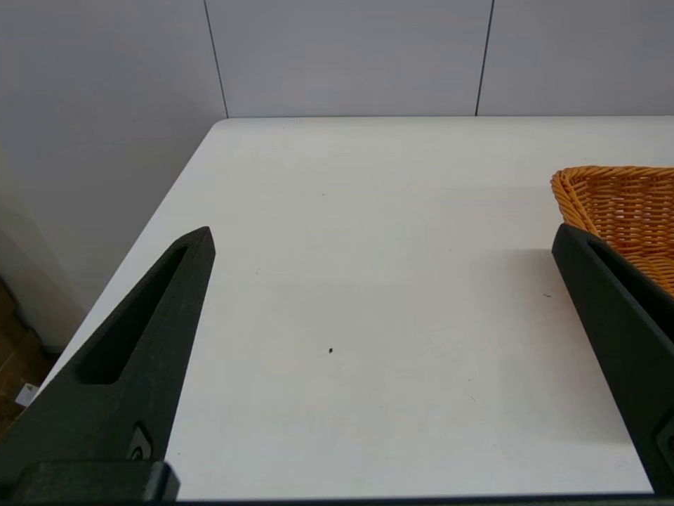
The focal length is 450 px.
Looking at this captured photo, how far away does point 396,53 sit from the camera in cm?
65.6

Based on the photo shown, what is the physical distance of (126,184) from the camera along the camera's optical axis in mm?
823

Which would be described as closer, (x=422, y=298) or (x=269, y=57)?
(x=422, y=298)

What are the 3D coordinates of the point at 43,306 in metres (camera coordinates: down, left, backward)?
(0.130, 0.716, -1.127)

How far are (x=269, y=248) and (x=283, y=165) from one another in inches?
6.96

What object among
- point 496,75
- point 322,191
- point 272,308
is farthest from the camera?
point 496,75

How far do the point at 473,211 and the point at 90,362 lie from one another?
0.475 meters

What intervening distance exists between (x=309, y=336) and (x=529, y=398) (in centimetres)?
17.5

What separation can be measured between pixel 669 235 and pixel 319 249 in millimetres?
334

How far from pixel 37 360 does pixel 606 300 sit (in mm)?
1414

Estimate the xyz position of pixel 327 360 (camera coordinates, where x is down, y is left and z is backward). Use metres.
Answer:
(0.085, 0.007, -0.357)

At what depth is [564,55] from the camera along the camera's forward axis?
2.118 feet

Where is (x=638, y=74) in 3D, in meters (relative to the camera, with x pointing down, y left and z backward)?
(-0.267, -0.451, -0.656)

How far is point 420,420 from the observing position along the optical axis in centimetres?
31.2

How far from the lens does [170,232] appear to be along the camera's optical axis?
1.628 ft

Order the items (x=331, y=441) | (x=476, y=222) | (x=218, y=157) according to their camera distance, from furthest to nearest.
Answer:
1. (x=218, y=157)
2. (x=476, y=222)
3. (x=331, y=441)

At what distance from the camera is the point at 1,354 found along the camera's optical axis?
1083 millimetres

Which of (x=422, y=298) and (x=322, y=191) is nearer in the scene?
(x=422, y=298)

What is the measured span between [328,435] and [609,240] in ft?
1.031

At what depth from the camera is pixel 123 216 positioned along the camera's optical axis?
2.851ft

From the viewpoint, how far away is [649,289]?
0.297ft

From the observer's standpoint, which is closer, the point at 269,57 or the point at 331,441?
the point at 331,441

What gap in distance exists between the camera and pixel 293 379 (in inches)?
13.53
